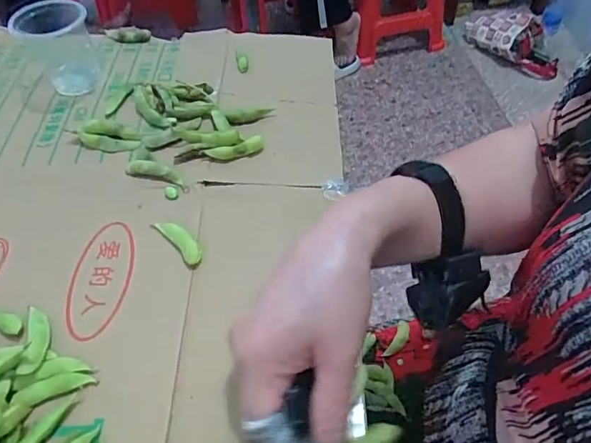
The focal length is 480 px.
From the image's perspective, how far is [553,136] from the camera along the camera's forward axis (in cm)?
31.5

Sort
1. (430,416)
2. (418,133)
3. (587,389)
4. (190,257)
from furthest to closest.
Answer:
(418,133)
(430,416)
(190,257)
(587,389)

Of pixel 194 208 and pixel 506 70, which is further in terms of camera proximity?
pixel 506 70

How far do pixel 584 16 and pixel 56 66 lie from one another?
1.634m

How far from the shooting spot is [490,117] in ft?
4.852

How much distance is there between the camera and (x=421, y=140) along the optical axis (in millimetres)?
1435

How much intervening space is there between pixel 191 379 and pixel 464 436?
0.227 meters

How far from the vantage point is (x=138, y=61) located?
1.650 feet

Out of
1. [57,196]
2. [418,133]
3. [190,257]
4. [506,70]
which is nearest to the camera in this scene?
[190,257]

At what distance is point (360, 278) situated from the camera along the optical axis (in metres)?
0.248

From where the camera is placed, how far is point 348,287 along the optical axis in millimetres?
245

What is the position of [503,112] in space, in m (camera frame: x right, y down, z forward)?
(0.663, -0.347, 1.483)

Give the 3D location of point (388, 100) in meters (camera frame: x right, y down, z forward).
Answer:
(0.306, -0.398, 1.552)

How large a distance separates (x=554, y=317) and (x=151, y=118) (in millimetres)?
358

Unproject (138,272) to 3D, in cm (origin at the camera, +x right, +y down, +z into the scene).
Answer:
(-11.3, 3.7, 35.1)

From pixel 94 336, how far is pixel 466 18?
6.188ft

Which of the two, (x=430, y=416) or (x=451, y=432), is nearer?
(x=451, y=432)

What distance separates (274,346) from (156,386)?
10.9cm

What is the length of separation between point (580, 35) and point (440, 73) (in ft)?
1.507

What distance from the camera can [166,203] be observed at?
0.386 meters

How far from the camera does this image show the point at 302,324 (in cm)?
23.6

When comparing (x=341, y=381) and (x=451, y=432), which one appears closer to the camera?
(x=341, y=381)

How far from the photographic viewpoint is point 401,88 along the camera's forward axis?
1.581 metres
